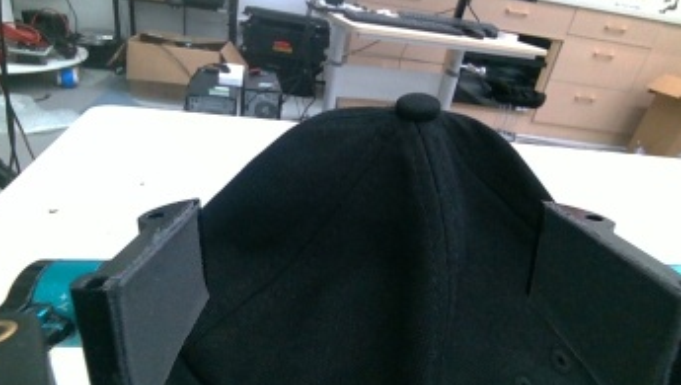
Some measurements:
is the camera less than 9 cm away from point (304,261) Nope
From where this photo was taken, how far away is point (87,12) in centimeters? 275.2 cm
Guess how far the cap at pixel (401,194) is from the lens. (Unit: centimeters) 14.7 cm
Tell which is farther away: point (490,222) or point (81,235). Point (81,235)
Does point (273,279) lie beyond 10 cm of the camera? Yep
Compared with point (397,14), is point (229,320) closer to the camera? Yep
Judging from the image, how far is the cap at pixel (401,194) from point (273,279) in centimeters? 5.5 cm
